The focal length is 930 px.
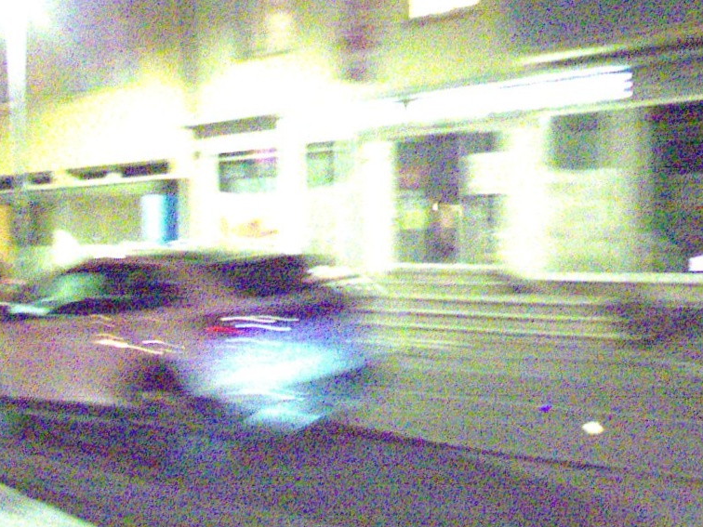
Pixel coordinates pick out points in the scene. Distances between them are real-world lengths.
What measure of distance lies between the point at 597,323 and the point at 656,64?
3.43m

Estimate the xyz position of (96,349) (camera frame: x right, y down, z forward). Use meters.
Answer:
(-1.84, 0.60, 6.70)

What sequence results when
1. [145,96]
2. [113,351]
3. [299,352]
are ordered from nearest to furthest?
[299,352] → [113,351] → [145,96]

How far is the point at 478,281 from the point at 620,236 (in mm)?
2175

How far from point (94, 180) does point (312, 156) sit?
7.04 m

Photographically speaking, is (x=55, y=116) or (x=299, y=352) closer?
(x=299, y=352)

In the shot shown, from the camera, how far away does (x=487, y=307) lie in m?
12.6

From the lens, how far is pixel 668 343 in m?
10.8

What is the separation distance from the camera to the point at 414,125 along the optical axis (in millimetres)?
14837

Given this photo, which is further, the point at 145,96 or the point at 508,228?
the point at 145,96

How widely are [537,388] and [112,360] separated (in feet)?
12.8

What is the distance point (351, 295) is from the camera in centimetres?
659

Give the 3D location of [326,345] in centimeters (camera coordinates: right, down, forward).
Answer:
(-16, 54, 634)

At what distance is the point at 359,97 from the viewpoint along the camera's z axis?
1479 centimetres

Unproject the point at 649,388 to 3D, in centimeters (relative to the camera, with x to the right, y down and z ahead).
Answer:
(261, 107, 811)

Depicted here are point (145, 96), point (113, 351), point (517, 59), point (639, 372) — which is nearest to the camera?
point (113, 351)

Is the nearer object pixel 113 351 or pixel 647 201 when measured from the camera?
pixel 113 351

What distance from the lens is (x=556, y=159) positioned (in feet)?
43.5

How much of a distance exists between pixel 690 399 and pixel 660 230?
513 cm

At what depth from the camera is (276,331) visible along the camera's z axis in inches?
240

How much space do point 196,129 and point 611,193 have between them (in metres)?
8.69

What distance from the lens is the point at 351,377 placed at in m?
6.45

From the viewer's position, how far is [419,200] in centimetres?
1484
